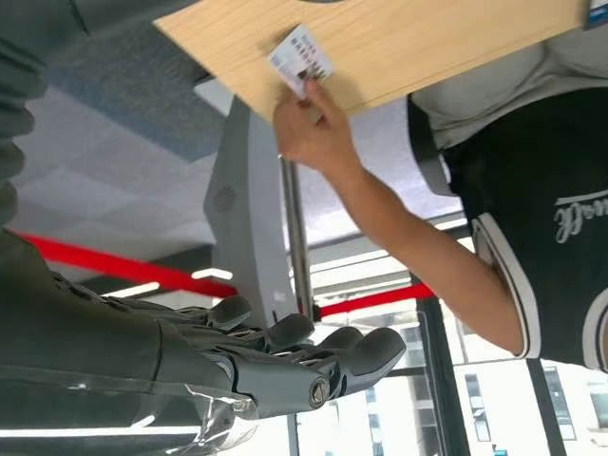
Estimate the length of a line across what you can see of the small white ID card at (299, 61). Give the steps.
Actual span ≈ 5.5 cm
Opposite edges: (281, 77), (317, 46)
Apparent span = sqrt((317 - 281)^2 + (77 - 46)^2) = 48 px
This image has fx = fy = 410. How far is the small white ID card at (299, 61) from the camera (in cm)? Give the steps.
Depth = focal length * actual span / apparent span = 410 * 5.5 / 48 = 47.0 cm
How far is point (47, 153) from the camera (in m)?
2.00
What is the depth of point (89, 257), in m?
0.86
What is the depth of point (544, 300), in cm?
58.8
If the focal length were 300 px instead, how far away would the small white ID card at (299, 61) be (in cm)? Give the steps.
Depth = focal length * actual span / apparent span = 300 * 5.5 / 48 = 34.4 cm
